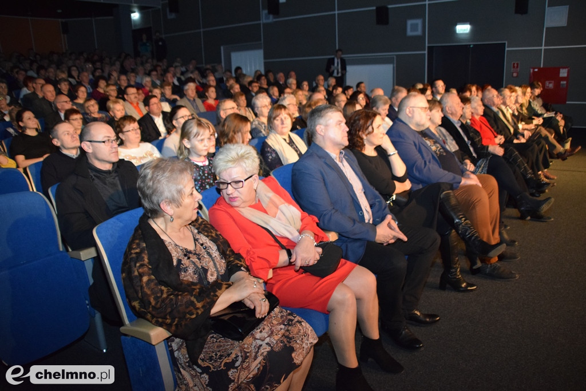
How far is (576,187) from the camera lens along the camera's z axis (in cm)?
500

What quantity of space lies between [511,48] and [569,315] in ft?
27.5

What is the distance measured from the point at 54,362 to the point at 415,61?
32.6 feet

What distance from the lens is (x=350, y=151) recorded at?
2.75 metres

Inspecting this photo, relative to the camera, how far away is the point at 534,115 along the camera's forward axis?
7.36 meters

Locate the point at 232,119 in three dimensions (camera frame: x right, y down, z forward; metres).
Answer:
(-0.45, -0.56, 3.29)

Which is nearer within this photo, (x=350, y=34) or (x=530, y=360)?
(x=530, y=360)

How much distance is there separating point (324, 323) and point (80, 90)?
5.77 metres

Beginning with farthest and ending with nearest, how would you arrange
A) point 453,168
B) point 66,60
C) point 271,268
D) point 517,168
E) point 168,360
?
point 66,60 → point 517,168 → point 453,168 → point 271,268 → point 168,360

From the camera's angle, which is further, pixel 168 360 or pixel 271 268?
pixel 271 268

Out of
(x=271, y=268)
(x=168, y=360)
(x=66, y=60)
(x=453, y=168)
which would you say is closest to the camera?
(x=168, y=360)

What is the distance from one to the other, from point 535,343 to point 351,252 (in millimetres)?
1075

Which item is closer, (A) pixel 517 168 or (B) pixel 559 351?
(B) pixel 559 351

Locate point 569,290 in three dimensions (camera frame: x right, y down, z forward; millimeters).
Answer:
(1767, 608, 2824)

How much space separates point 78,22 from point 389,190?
59.5 ft

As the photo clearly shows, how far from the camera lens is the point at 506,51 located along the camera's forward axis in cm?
942

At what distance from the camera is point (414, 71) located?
1046cm

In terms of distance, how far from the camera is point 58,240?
218 cm

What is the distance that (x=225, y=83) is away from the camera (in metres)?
9.53

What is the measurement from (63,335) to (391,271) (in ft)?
5.49

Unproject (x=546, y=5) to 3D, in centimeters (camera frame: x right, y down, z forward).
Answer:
(506, -378, 879)

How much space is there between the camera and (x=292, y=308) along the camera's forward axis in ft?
6.37

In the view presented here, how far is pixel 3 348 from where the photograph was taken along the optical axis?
1990mm
